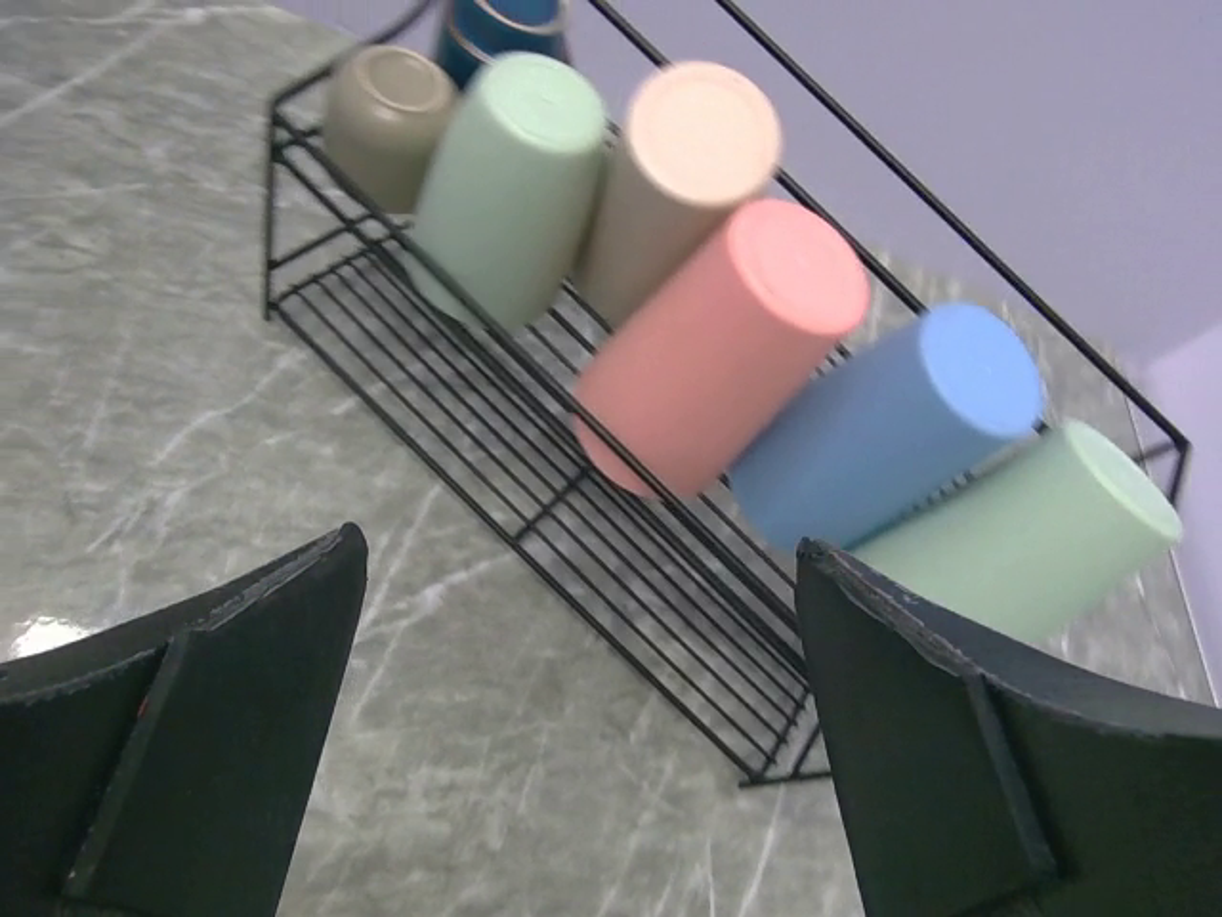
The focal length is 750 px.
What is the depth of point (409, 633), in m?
0.43
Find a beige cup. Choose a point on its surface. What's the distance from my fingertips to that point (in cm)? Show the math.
Where the fingertips would meet: pixel (578, 552), depth ≈ 14.9 cm
Beige cup: pixel (392, 96), depth ≈ 33.1 cm
Forward = object depth - fingertip depth = 33.1 - 14.9 = 18.2 cm
Right of the fingertips ≈ -9.0 cm
Down from the fingertips ≈ -18.1 cm
Straight-line distance = √(forward² + right² + down²) = √(18.2² + (-9.0)² + (-18.1)²) = 27.2 cm
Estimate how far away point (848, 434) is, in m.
0.31
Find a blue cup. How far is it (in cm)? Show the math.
Pixel: (881, 430)
Edges: (748, 517), (1021, 342)
Apparent size = √((1021 - 748)² + (517 - 342)²) = 324 px
Physical size ≈ 14.0 cm
Distance from the camera = focal length · physical size / apparent size = 750 · 14.0 / 324 = 32.4 cm
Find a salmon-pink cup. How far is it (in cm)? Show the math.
Pixel: (707, 363)
Edges: (627, 447), (833, 229)
Apparent size = √((833 - 627)² + (447 - 229)²) = 300 px
Physical size ≈ 12.0 cm
Distance from the camera = focal length · physical size / apparent size = 750 · 12.0 / 300 = 30.0 cm
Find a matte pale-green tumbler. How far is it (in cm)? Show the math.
Pixel: (1041, 535)
Edges: (981, 477), (1069, 621)
Apparent size = √((1069 - 981)² + (621 - 477)²) = 169 px
Physical size ≈ 6.6 cm
Distance from the camera = focal length · physical size / apparent size = 750 · 6.6 / 169 = 29.3 cm
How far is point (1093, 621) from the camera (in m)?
0.66
